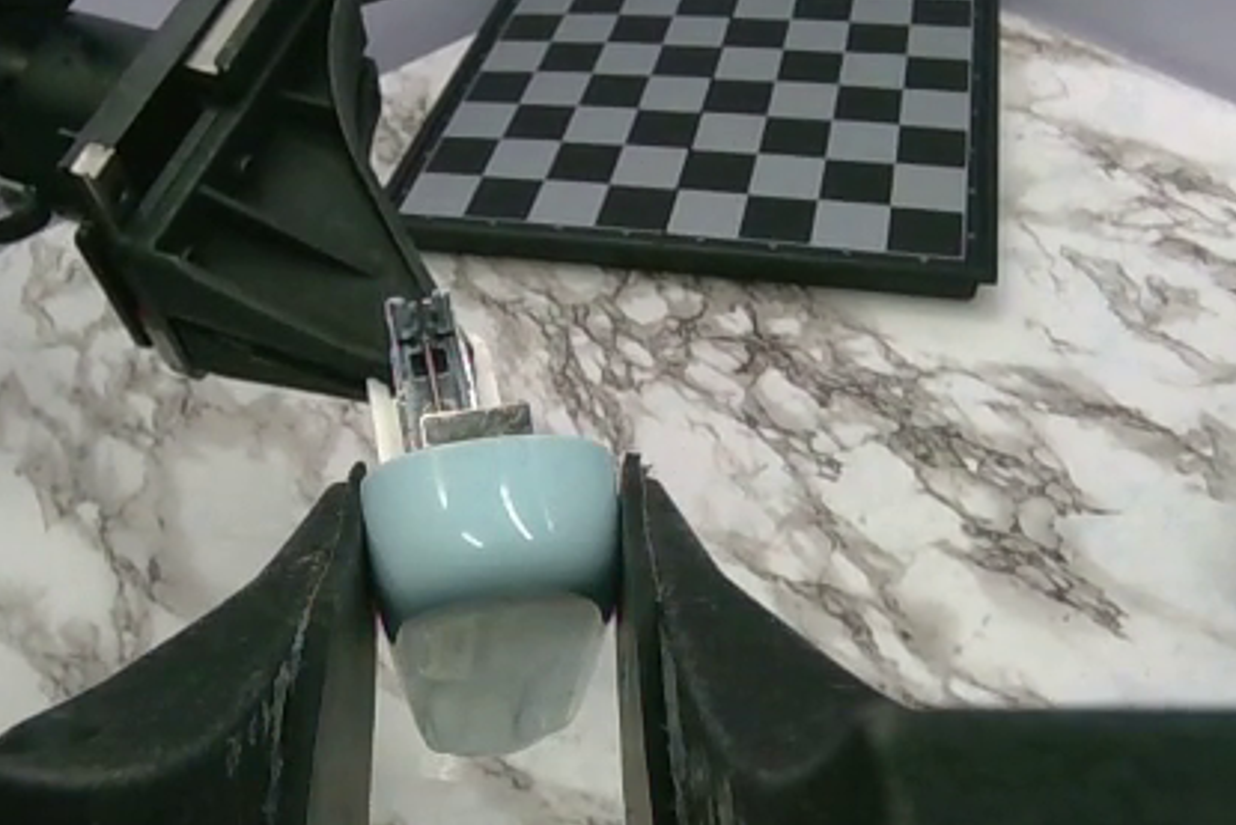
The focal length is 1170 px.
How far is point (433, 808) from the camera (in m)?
0.407
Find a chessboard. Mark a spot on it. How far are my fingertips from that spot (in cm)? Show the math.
Where the fingertips would meet: at (505, 512), depth ≈ 14.9 cm
Chessboard: at (719, 114), depth ≈ 65.3 cm
Ahead = object depth - fingertip depth = 65.3 - 14.9 = 50.4 cm
Right of the fingertips ≈ 9.9 cm
Down from the fingertips ≈ -15.5 cm
Straight-line distance = √(ahead² + right² + down²) = √(50.4² + 9.9² + (-15.5)²) = 53.7 cm
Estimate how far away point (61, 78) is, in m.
0.291
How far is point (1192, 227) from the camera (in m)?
0.576
